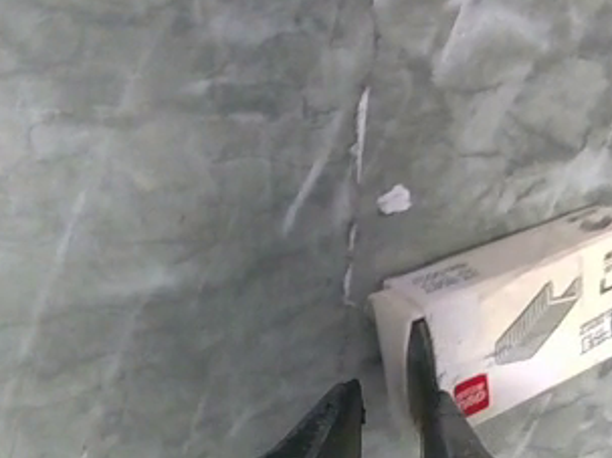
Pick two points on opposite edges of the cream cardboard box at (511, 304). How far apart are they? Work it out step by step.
Physical size: about 3.3 cm
Opposite edges: (490, 244), (543, 391)
Size in pixels = sqrt((543 - 490)^2 + (391 - 244)^2) = 156 px
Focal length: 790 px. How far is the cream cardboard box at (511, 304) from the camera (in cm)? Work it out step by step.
Depth = focal length * physical size / size in pixels = 790 * 3.3 / 156 = 16.7 cm
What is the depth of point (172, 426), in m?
0.15
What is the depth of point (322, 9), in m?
0.13
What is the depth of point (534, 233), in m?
0.17
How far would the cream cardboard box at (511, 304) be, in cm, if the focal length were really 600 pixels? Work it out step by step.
Depth = focal length * physical size / size in pixels = 600 * 3.3 / 156 = 12.7 cm
